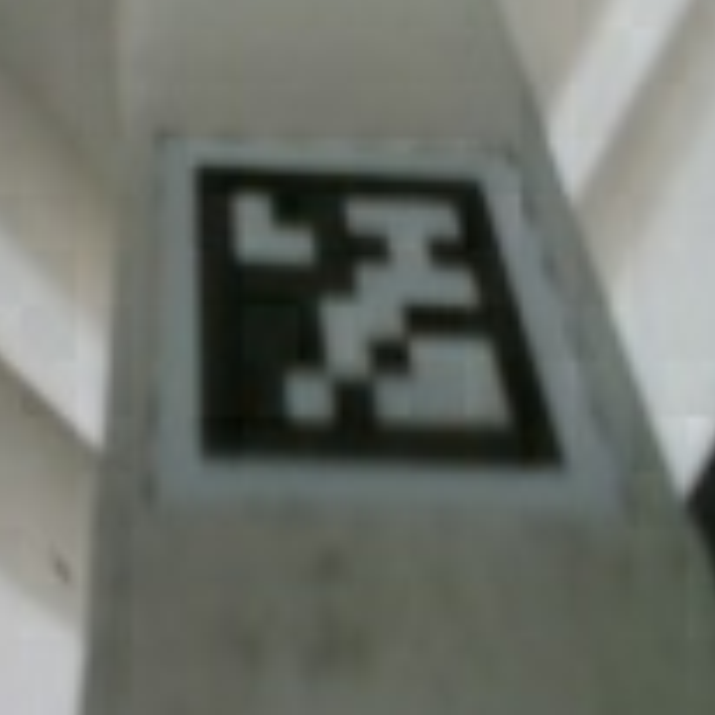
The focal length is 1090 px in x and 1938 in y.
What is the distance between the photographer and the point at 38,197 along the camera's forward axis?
0.377 ft

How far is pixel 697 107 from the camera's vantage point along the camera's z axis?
0.394ft

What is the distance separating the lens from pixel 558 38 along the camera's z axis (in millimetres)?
123

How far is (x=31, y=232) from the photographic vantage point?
0.369 feet

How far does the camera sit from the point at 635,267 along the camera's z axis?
4.81 inches

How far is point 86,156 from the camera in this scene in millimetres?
124
